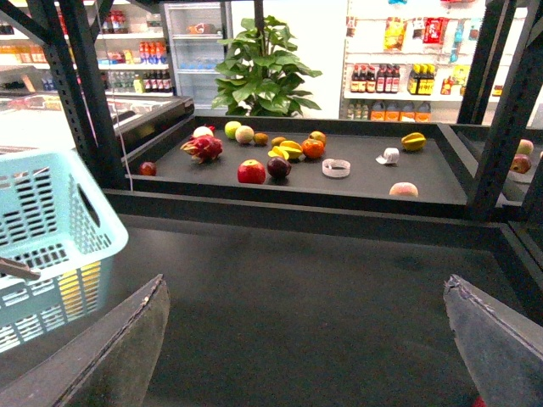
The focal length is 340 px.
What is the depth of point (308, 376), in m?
0.540
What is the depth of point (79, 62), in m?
0.851
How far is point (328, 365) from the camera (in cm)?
55.9
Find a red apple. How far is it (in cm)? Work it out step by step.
Location: (251, 171)
Endpoints: (237, 171), (265, 171)
Size in the image = 265 - 237 = 28 px
Real size ≈ 8.8 cm
Distance from the camera = focal length * real size / size in the image = 340 * 8.8 / 28 = 106.9 cm
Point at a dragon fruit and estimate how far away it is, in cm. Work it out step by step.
Location: (206, 147)
Endpoints: (188, 153), (221, 143)
Size in the image = sqrt((221 - 188)^2 + (153 - 143)^2) = 34 px
Real size ≈ 13.4 cm
Distance from the camera = focal length * real size / size in the image = 340 * 13.4 / 34 = 134.0 cm
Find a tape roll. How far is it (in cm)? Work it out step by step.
Location: (334, 169)
Endpoints: (322, 168), (349, 168)
Size in the image = 349 - 322 = 27 px
Real size ≈ 9.4 cm
Distance from the camera = focal length * real size / size in the image = 340 * 9.4 / 27 = 118.4 cm
